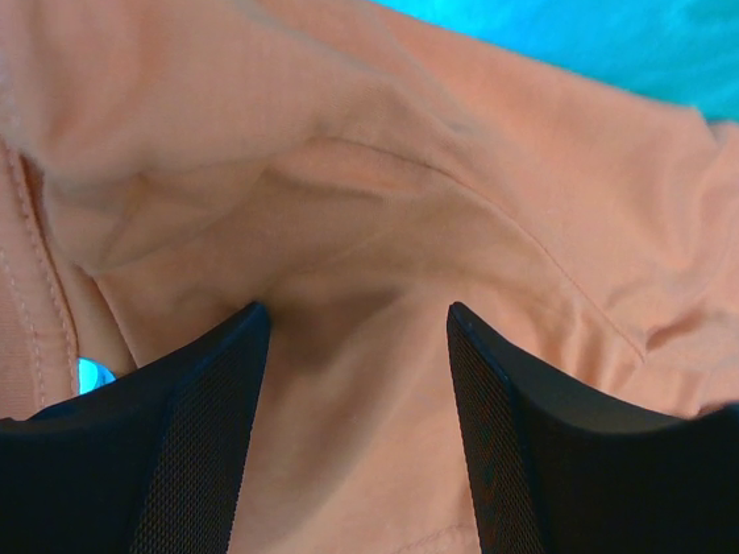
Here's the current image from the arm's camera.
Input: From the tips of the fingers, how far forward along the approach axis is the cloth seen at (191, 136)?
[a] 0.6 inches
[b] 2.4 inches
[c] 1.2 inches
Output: [a] 0.6 inches
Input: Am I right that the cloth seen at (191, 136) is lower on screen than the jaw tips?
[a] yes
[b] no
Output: [b] no
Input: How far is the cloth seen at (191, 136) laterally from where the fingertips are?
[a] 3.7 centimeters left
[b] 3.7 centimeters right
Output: [a] 3.7 centimeters left
